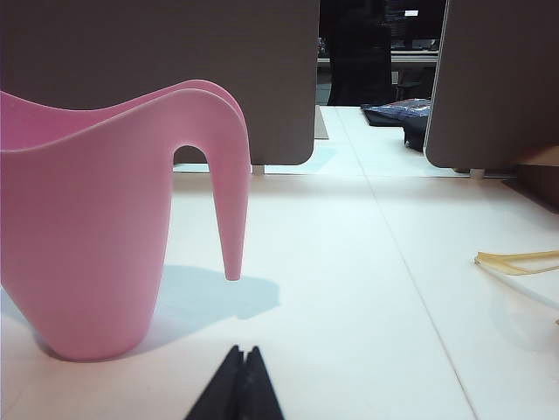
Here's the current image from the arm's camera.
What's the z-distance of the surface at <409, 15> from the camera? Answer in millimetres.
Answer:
Approximately 3595 mm
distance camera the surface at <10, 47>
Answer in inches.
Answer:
Approximately 25.3 in
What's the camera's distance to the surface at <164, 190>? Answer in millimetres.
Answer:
Approximately 288 mm
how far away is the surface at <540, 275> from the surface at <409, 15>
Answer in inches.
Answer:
Approximately 146.7 in
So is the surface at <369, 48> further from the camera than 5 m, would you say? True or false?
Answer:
False
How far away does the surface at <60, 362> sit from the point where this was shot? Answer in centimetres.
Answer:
Approximately 32.3 cm
